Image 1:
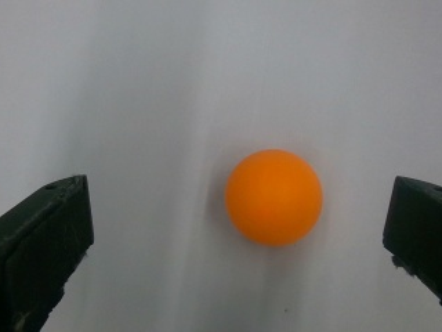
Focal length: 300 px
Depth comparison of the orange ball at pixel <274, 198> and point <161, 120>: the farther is point <161, 120>.
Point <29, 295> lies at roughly 6 cm from the camera.
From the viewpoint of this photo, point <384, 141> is 15 cm away.
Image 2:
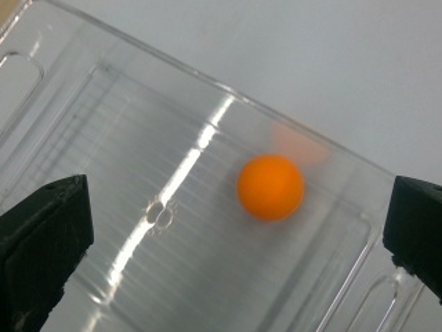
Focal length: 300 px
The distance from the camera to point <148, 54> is 26 cm.
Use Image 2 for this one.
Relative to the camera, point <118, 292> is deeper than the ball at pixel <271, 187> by 4 cm.
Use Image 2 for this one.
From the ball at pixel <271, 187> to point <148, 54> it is 16 cm.
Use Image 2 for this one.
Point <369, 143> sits 21 cm from the camera.
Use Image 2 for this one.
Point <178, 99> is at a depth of 24 cm.
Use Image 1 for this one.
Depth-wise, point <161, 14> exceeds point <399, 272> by 3 cm.
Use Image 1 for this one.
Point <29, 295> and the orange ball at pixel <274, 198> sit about 8 cm from each other.
